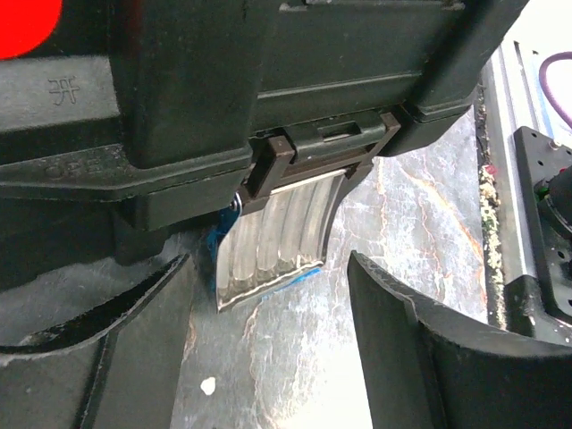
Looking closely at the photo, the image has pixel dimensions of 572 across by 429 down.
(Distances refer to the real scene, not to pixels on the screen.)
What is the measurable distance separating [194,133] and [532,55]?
22.57 inches

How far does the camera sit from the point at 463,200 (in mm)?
300

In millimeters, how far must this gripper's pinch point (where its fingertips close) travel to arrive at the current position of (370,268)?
40

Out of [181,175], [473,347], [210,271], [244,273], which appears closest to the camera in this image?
[473,347]

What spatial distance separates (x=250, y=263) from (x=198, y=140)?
91 mm

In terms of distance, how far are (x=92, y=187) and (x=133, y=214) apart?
0.63 inches

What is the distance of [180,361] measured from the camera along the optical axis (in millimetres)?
123

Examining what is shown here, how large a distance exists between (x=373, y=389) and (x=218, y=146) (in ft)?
0.27

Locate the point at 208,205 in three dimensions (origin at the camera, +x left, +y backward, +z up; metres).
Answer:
(0.021, -0.107, 0.003)

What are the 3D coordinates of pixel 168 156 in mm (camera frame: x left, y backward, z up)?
(26, -85, 13)

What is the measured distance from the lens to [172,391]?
11.3 centimetres

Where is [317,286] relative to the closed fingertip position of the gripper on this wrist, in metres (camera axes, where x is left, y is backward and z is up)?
(-0.023, -0.064, -0.021)

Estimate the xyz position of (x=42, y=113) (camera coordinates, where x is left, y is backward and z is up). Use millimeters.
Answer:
(46, -72, 19)

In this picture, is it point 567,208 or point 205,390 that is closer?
point 205,390

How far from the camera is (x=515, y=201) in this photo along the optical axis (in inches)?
12.69

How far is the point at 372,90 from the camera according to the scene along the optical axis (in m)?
0.12

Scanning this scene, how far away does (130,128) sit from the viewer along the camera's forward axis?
0.08 metres

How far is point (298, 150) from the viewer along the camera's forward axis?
0.371 ft

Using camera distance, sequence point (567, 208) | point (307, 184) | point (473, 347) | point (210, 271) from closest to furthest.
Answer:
point (473, 347) < point (307, 184) < point (210, 271) < point (567, 208)

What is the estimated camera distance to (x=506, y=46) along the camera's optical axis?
0.49m

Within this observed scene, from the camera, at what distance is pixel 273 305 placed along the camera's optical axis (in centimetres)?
19.8

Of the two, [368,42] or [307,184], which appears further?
[307,184]

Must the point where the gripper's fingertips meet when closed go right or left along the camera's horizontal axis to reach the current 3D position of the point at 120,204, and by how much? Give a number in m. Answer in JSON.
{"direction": "left", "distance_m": 0.036}

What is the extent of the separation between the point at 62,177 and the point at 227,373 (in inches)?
4.93

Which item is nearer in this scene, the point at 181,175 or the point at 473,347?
the point at 473,347

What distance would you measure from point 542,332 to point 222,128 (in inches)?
10.36

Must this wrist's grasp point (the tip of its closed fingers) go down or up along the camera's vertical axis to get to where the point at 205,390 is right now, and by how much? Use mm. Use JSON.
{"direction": "down", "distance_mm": 57}
